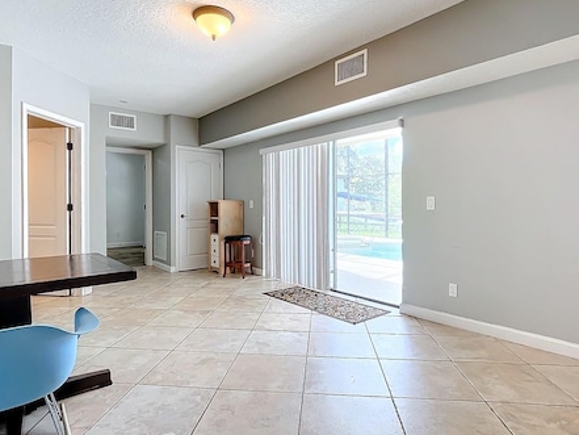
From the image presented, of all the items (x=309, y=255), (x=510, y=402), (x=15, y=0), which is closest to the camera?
(x=510, y=402)

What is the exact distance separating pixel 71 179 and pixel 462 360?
4.67m

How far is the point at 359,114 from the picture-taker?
4091 millimetres

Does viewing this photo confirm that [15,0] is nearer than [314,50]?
Yes

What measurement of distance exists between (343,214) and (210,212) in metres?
2.81

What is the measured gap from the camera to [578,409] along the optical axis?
2.04 metres

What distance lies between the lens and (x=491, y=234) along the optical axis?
10.1 feet

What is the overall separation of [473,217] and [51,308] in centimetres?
445

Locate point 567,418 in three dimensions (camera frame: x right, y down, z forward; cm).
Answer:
(150, 108, 196)

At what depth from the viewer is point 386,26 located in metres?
2.96

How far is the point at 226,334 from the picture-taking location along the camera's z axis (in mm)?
3208

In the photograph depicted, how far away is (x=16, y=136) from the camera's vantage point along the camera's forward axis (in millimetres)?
3483

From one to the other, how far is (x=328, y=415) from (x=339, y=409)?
92 millimetres

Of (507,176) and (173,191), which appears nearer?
(507,176)

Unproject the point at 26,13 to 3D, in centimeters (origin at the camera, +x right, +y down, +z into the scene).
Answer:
(-206, -160, 275)

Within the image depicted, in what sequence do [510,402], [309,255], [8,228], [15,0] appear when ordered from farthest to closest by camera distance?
[309,255]
[8,228]
[15,0]
[510,402]

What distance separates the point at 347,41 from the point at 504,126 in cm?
155

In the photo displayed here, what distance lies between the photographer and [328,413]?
2032 mm

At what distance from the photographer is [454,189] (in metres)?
3.28

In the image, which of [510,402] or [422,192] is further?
[422,192]

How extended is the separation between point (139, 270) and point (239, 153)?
272cm

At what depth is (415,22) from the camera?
2886mm

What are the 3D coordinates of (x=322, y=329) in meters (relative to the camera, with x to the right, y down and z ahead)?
(0.30, 1.03, 3.35)
